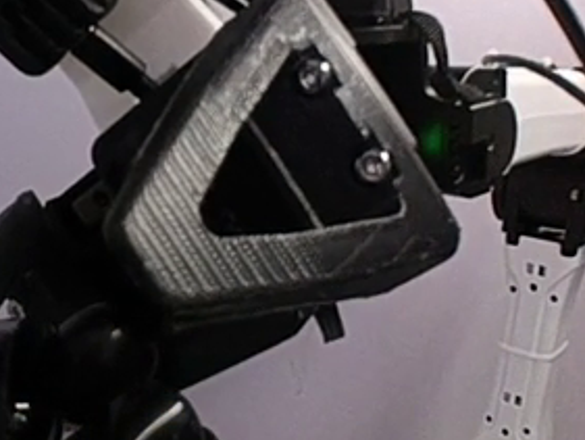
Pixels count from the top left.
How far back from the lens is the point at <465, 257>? It's about 78.3cm away.
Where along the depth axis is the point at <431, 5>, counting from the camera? The depth is 76.3cm.
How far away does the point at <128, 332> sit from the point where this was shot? Depth: 9.0cm.
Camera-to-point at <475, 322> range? Close to 79.1cm.
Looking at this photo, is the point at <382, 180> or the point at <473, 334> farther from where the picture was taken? The point at <473, 334> sits farther back.
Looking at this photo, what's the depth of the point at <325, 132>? About 13.9cm.
